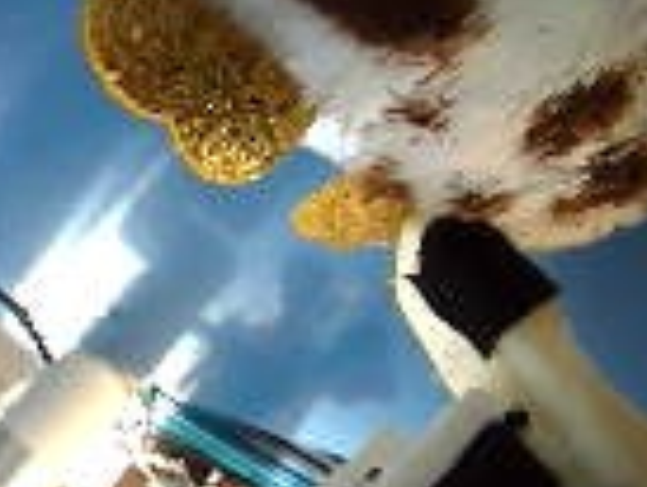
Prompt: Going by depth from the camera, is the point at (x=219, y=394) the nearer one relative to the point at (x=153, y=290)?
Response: no

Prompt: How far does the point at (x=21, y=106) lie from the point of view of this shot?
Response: 122 mm

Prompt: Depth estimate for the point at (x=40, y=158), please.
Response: 135 mm

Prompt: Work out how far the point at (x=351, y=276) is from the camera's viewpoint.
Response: 124 mm

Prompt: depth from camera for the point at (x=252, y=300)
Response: 143 mm

